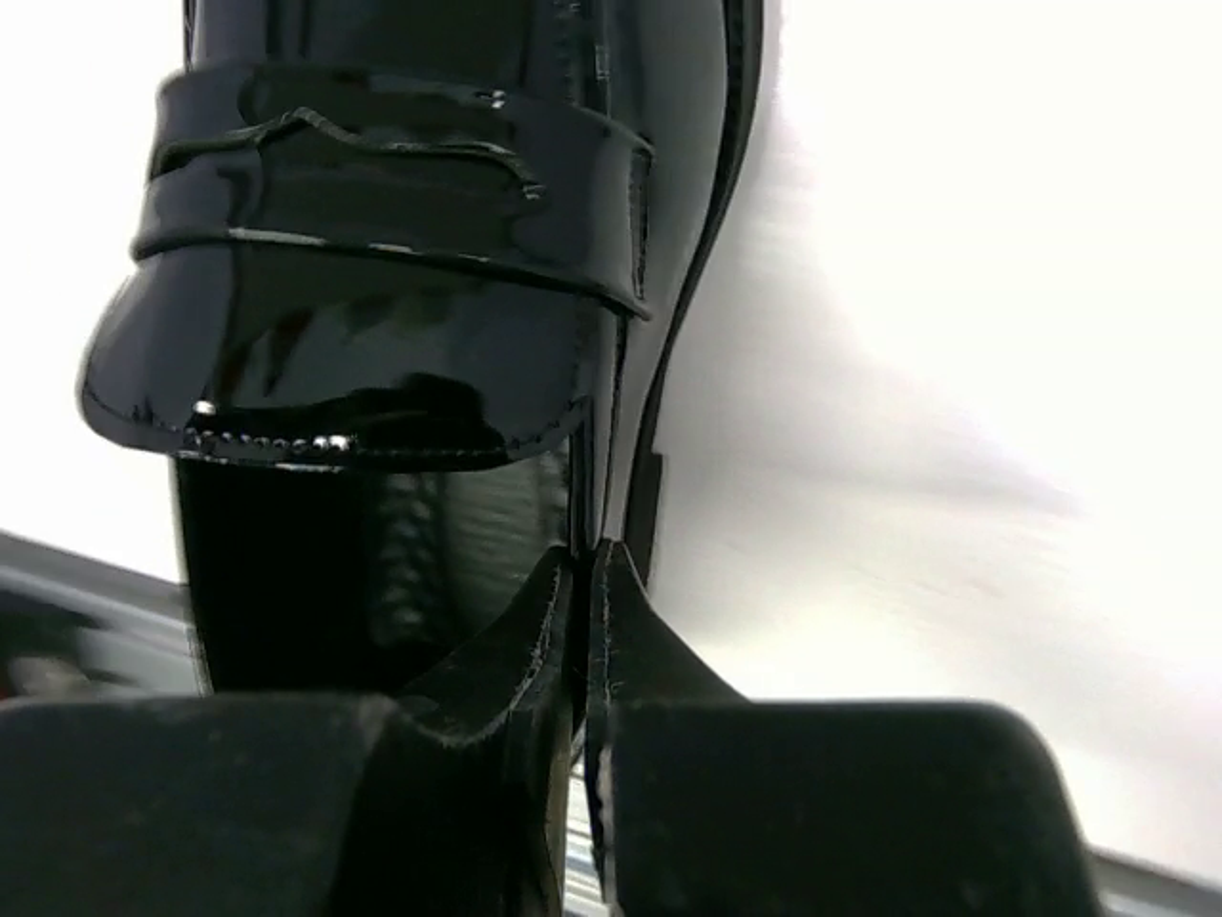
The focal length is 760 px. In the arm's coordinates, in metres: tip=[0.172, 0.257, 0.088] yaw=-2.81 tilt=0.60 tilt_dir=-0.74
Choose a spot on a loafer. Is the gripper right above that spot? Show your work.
Loafer: at (382, 249)
Spot straight below the gripper: (665, 461)
Error right in the image ≈ -0.011 m
Error up in the image ≈ 0.063 m
Image right, in the arm's axes = (cos(yaw), sin(yaw)) = (cos(-2.81), sin(-2.81)) = (-0.946, -0.326)
Image up, in the arm's axes = (-sin(yaw), cos(yaw)) = (0.326, -0.946)
Move = error right × image right + error up × image up = -0.011 × (-0.946, -0.326) + 0.063 × (0.326, -0.946) = (0.031, -0.056) m
New position = tip + move = (0.172, 0.257) + (0.031, -0.056) = (0.203, 0.201) m
Distance to move = √(0.031² + (-0.056)²) = 0.064 m
Lined up (within 0.02 m)? 0.064 ≥ 0.02, so no
